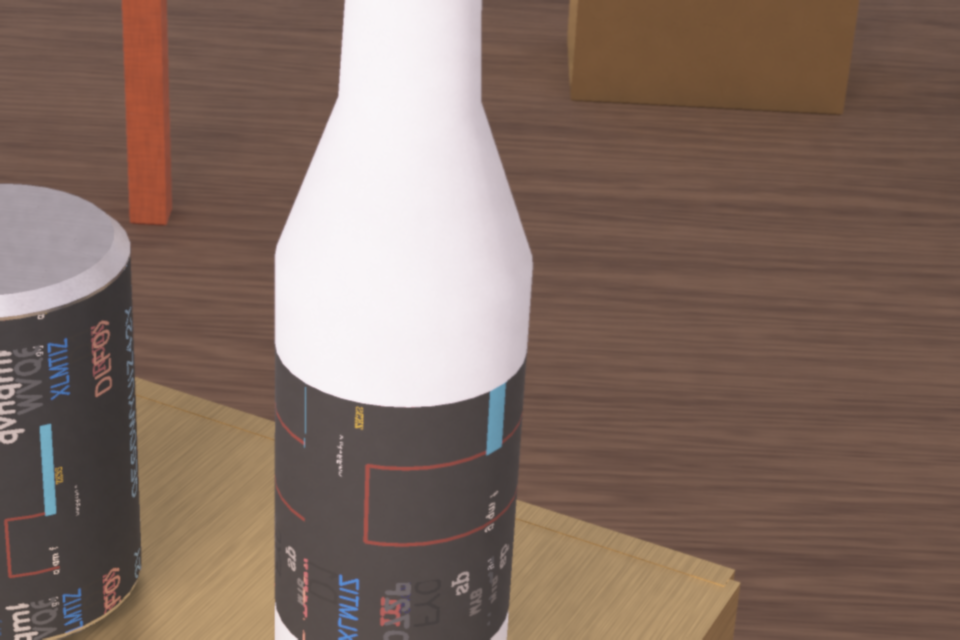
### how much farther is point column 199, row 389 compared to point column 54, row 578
1781 millimeters

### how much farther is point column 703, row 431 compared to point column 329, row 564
1817 millimeters

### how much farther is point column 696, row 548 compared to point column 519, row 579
1502 millimeters

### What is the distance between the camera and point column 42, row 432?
530 millimeters

